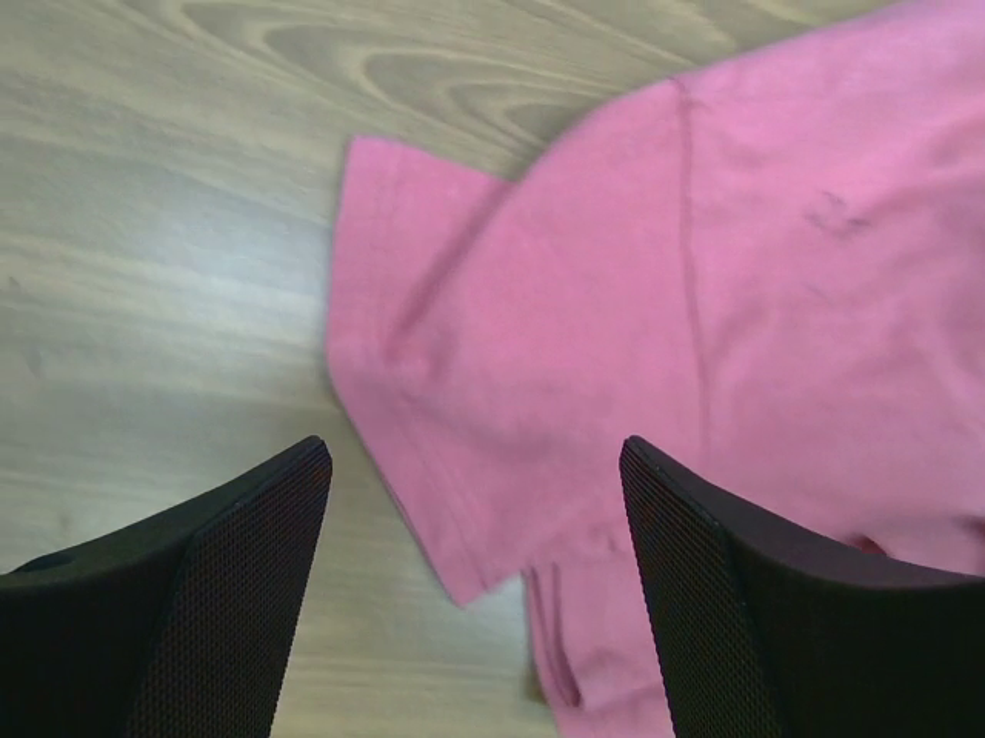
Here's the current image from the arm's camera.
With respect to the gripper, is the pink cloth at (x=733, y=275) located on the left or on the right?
right

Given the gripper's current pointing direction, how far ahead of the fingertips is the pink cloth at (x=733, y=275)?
12.2cm

